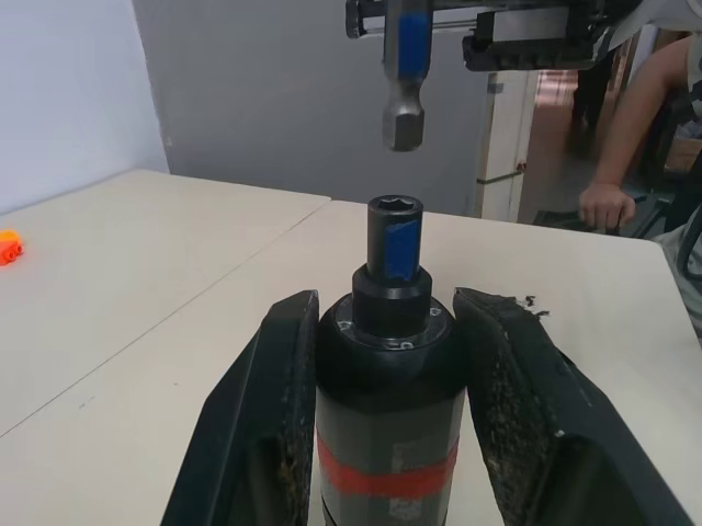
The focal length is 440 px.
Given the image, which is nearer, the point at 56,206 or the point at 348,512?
the point at 348,512

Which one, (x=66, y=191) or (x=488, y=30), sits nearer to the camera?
(x=488, y=30)

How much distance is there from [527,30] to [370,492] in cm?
14.0

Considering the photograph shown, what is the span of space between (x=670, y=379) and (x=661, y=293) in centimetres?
11.3

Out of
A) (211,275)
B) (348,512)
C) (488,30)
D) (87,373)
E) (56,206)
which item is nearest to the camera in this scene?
(348,512)

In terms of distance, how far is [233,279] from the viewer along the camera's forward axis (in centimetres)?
40.2

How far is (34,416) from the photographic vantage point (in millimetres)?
264

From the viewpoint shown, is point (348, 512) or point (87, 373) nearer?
point (348, 512)

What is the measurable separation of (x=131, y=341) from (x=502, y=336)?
323 millimetres

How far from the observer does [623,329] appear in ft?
1.039

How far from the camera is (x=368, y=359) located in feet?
0.264

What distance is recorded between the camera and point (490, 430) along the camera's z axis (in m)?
0.076

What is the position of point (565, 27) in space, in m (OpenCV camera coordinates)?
(0.066, -0.074, 0.132)

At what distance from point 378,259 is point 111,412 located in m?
0.258

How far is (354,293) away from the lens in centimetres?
8.5

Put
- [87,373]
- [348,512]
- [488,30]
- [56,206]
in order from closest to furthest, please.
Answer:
[348,512], [488,30], [87,373], [56,206]

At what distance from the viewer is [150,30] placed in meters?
0.698

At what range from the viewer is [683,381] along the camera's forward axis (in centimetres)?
27.0

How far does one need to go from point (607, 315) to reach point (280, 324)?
1.095ft

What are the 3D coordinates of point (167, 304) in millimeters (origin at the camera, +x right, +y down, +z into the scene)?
(-159, 33, 371)

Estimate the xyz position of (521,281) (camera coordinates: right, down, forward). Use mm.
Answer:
(149, 14, 377)

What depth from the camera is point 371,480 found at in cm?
8.8
